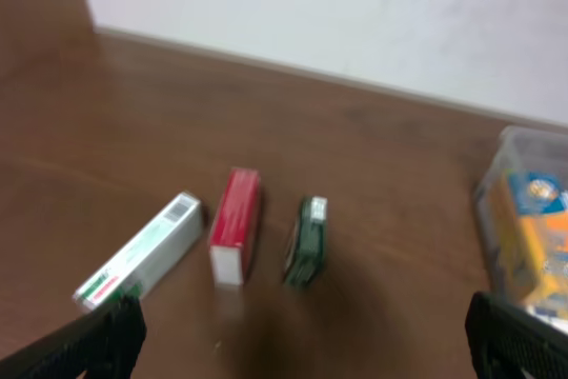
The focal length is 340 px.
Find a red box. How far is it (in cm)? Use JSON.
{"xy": [235, 224], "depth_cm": 29.1}
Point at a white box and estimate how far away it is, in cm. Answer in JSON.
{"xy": [158, 246], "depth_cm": 29.7}
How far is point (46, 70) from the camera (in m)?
0.55
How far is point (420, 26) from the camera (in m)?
0.51
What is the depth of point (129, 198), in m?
0.39
